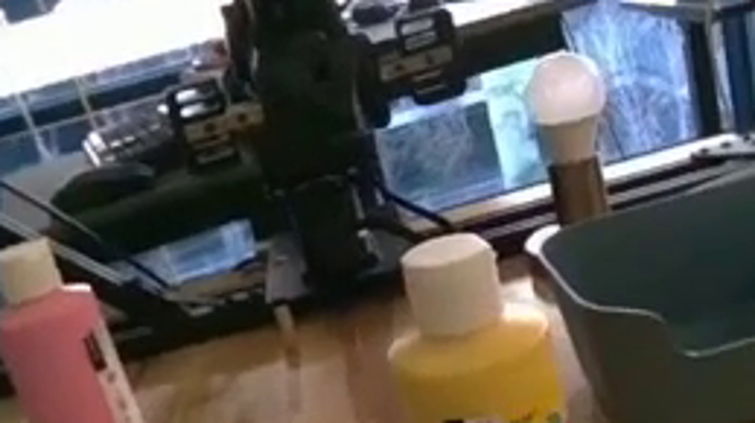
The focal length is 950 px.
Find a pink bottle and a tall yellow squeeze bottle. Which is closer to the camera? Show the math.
Pink bottle: at (59, 357), depth ≈ 43.7 cm
Tall yellow squeeze bottle: at (473, 357), depth ≈ 26.8 cm
Depths: 26.8 < 43.7
Answer: tall yellow squeeze bottle
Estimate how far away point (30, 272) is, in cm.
43.8
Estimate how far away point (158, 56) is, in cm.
351.4
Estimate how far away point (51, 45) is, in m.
3.487
